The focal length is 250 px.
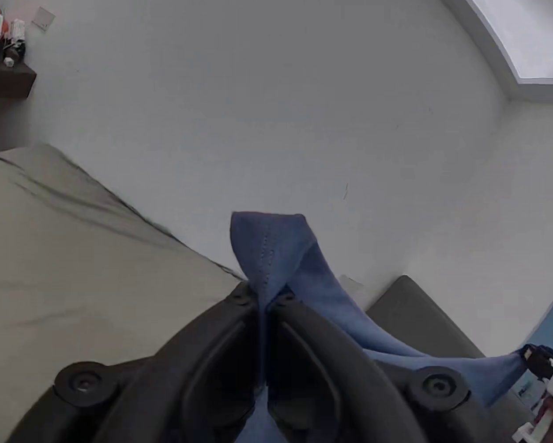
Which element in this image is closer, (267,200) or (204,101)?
(204,101)

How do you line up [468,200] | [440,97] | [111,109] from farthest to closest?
1. [468,200]
2. [440,97]
3. [111,109]

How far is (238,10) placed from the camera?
0.76m

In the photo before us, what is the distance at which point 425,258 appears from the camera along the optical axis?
1.36 m

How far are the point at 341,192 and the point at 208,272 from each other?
2.335 feet

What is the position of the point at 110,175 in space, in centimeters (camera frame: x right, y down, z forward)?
(-76.3, -18.4, 97.5)

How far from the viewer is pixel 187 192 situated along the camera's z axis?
1.05 m

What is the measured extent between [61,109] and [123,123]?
0.38m

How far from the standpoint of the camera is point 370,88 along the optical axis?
967 millimetres

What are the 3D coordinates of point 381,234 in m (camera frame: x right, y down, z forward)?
(0.560, 0.083, 1.272)

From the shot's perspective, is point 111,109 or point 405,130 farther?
point 405,130

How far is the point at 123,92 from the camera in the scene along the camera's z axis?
83.8cm

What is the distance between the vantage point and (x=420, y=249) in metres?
1.36

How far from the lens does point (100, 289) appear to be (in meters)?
0.62

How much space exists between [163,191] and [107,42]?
74.4 centimetres

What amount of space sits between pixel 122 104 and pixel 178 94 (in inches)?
10.35

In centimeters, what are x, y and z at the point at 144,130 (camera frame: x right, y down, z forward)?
(-56.5, -37.3, 91.9)

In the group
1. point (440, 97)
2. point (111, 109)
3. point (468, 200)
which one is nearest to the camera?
point (111, 109)

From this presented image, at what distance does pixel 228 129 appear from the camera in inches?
38.12

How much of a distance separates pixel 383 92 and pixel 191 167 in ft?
3.07

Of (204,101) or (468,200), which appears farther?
(468,200)

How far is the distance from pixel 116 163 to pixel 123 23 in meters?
0.64

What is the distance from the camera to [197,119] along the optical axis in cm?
93.5
